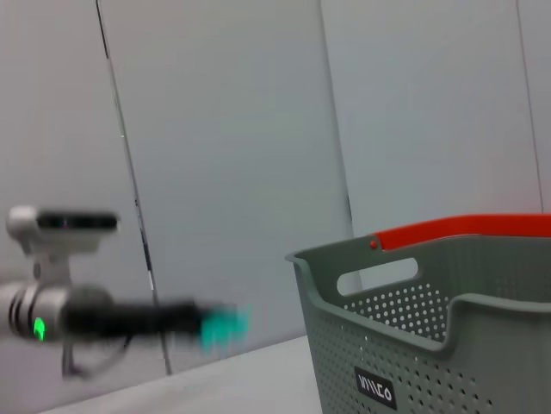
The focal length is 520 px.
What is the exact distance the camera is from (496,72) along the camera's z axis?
630 millimetres

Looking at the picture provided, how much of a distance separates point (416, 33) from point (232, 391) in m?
0.569

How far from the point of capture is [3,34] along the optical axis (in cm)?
76.6

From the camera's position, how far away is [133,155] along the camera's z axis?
2.721 ft

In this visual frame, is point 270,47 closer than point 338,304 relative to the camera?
No

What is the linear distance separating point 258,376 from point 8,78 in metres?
0.572

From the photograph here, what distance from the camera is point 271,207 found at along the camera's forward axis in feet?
2.982

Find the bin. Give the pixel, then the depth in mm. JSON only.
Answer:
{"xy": [405, 345], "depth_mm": 365}

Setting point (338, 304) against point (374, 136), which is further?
point (374, 136)

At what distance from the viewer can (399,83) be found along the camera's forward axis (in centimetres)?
78.6

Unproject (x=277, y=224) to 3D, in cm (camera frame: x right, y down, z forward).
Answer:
(-0.6, 2.7, 91.4)

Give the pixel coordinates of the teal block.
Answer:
[219,328]

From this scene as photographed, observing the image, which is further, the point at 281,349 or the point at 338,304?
the point at 281,349

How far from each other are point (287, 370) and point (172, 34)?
558mm

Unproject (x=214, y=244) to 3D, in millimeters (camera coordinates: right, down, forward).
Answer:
(-111, 59, 876)

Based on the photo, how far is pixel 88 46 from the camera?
2.638 ft

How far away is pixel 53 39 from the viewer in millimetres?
788

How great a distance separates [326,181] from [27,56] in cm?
51.8

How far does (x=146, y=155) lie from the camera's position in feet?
2.742
